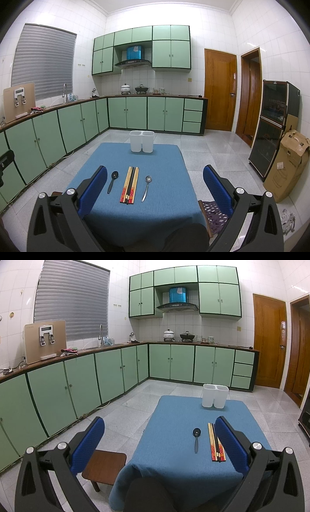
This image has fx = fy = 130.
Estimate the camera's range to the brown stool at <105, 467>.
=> about 63.9 centimetres
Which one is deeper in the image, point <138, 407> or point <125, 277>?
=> point <125, 277>
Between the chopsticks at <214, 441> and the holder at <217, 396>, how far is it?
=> about 31.0 centimetres
